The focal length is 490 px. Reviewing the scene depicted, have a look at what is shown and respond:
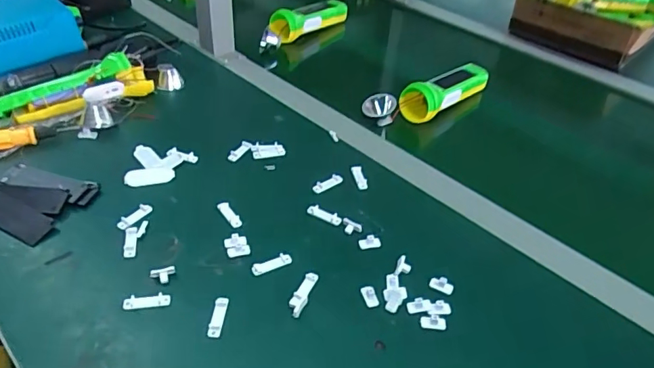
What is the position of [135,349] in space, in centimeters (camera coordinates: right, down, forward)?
(-15.1, 13.1, 38.7)

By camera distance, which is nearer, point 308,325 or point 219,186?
point 308,325

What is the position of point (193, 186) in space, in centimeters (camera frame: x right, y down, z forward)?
(-14.7, 0.3, 53.9)

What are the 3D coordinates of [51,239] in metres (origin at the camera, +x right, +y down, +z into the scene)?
(-0.261, 0.052, 0.463)

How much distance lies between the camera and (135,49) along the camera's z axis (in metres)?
0.709

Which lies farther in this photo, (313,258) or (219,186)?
(219,186)

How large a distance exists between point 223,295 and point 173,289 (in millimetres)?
44

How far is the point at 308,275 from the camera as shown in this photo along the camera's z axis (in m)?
0.443

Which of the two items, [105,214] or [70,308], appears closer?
[70,308]

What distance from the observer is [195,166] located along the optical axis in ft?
1.859

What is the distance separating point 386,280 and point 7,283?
33.2 cm

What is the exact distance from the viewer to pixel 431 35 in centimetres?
110.9

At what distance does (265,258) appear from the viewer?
0.458 metres

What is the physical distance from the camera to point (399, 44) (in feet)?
3.912

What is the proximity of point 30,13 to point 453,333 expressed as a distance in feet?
2.166

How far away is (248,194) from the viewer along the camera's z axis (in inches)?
20.96

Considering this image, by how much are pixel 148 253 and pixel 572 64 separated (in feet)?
2.732

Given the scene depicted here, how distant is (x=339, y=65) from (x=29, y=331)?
1.152 meters

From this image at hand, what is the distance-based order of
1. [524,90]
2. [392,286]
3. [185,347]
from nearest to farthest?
[185,347] → [392,286] → [524,90]

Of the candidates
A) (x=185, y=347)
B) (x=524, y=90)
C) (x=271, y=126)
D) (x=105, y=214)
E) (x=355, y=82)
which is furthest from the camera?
(x=355, y=82)

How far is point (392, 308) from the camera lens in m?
0.425

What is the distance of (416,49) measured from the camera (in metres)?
1.154

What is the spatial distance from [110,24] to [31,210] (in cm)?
49.7
